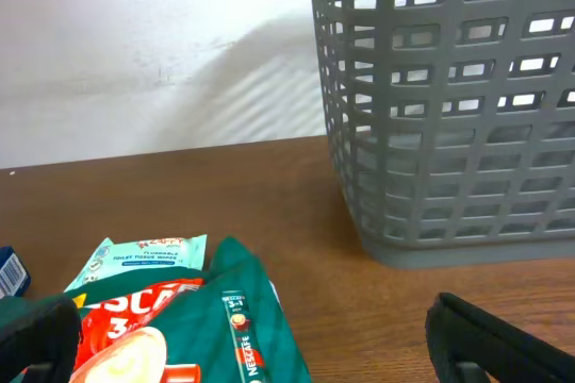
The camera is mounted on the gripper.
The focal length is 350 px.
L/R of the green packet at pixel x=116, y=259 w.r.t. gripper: left
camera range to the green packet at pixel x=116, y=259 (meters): 0.33
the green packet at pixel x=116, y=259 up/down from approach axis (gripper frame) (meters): down 0.13
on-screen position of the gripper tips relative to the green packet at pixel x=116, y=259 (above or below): below
